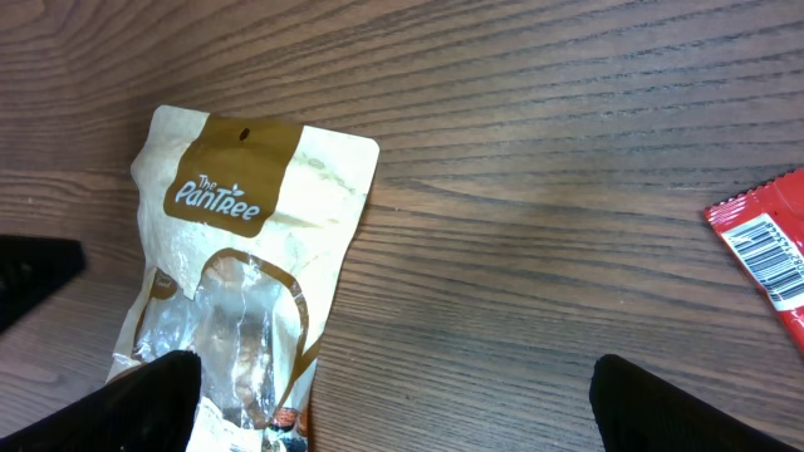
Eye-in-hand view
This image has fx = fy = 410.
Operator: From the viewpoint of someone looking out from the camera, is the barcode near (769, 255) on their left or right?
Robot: Right
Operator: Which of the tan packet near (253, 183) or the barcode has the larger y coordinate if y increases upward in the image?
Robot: The tan packet
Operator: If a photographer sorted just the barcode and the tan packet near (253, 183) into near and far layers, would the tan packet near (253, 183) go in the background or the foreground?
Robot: The background
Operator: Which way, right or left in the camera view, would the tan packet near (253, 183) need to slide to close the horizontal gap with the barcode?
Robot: Right
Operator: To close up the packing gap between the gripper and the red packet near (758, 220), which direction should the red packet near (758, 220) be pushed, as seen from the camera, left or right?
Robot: Left
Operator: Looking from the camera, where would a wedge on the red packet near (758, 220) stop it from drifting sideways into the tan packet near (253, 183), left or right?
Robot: Left
